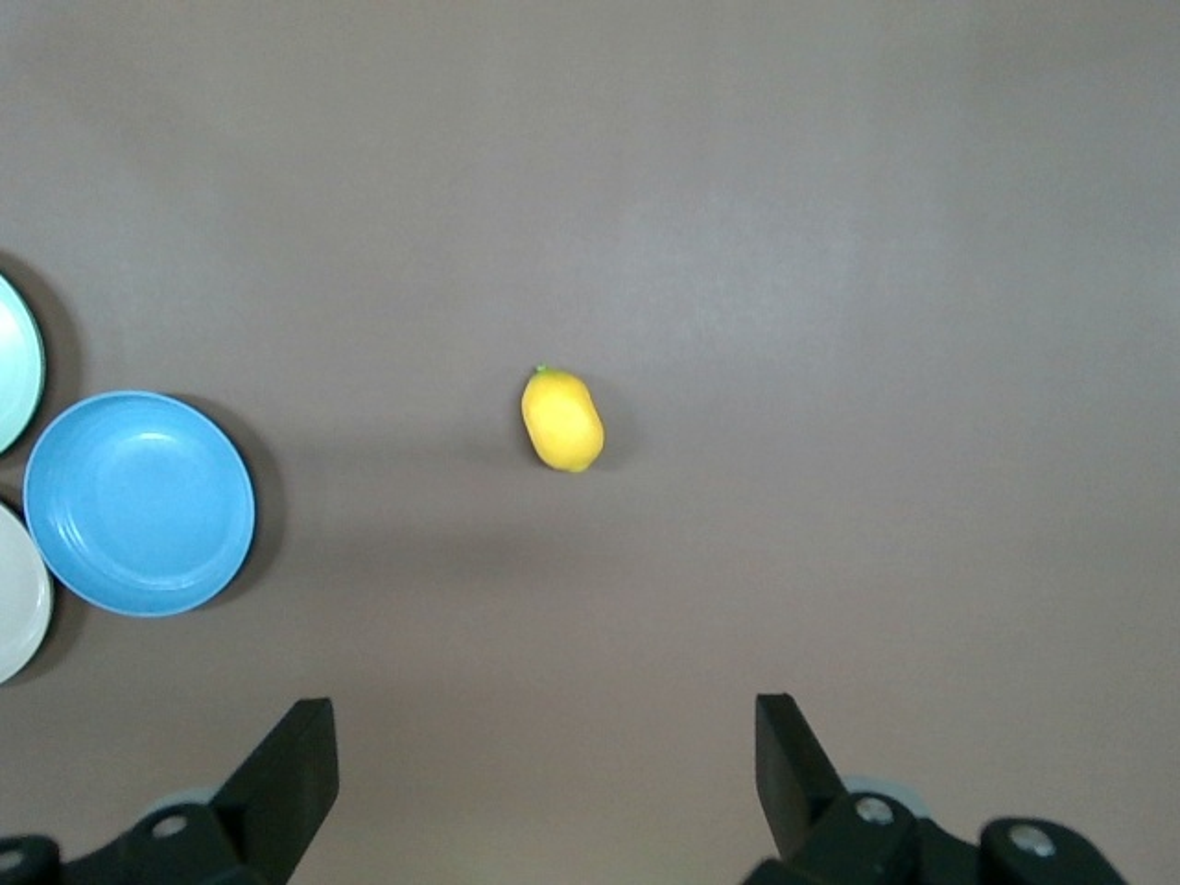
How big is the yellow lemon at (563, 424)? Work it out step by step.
Actual span ≈ 9.7 cm
Edge pixels: (539, 365), (582, 471)
Span in the image = √((582 - 539)² + (471 - 365)²) = 114 px
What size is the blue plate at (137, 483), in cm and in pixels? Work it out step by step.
Actual span ≈ 19.3 cm
Edge pixels: (24, 503), (253, 503)
Span in the image = 253 - 24 = 229 px
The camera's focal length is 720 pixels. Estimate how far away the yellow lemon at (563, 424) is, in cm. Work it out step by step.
Depth = focal length × actual span / span in the image = 720 × 9.7 / 114 = 61.3 cm
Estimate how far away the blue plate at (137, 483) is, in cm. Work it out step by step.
Depth = focal length × actual span / span in the image = 720 × 19.3 / 229 = 60.7 cm
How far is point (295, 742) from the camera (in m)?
0.129
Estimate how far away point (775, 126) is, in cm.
60.0
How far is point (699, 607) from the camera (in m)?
0.654
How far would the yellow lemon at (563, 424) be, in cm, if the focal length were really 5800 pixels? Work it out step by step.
Depth = focal length × actual span / span in the image = 5800 × 9.7 / 114 = 493.5 cm
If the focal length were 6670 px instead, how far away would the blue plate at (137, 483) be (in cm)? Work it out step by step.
Depth = focal length × actual span / span in the image = 6670 × 19.3 / 229 = 562.1 cm
